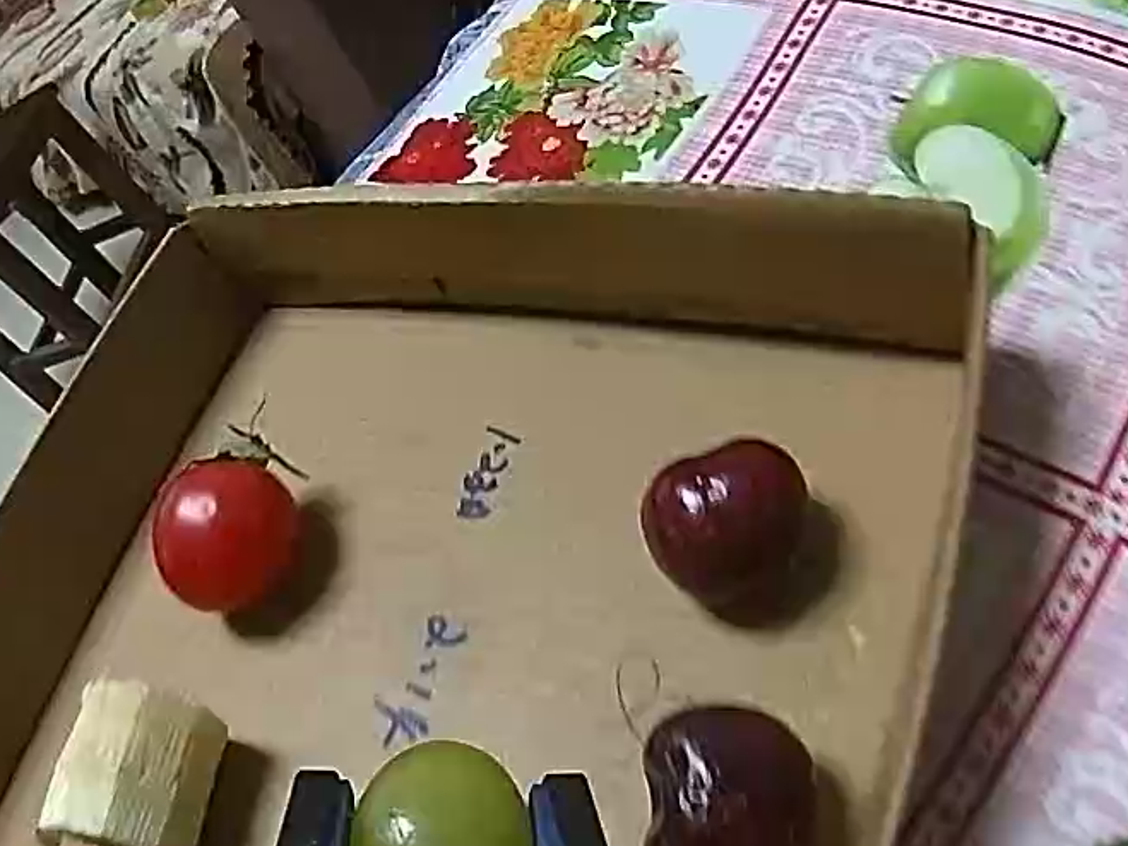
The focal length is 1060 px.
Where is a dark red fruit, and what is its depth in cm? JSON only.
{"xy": [721, 518], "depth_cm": 17.0}
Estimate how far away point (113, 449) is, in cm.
26.6
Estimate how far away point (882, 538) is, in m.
0.176
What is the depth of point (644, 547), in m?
0.197
